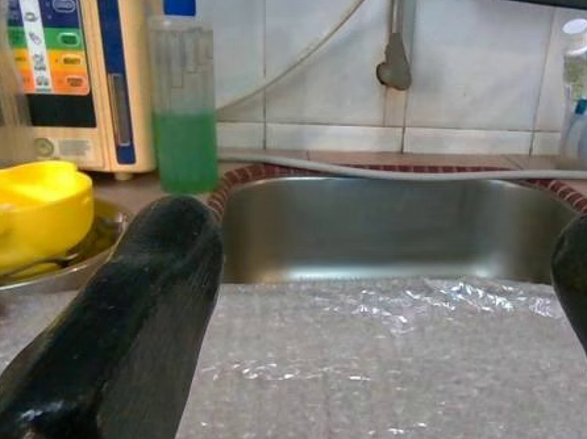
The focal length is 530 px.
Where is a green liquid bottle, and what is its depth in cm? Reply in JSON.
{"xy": [182, 40], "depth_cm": 48.1}
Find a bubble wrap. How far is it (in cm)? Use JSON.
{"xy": [395, 402], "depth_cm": 24.3}
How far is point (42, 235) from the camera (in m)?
0.34
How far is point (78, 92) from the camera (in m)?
0.49
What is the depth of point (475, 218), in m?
0.68
